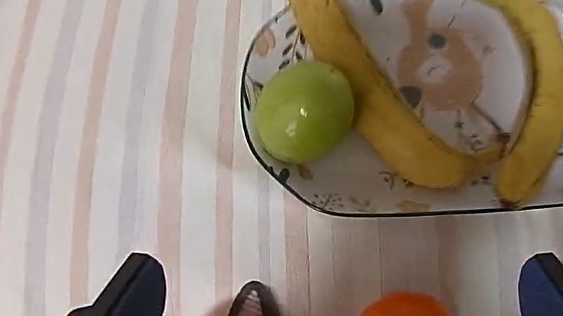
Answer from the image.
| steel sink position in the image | Not in this picture. |
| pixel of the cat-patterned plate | (399, 206) |
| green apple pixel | (306, 113) |
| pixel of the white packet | Not in view. |
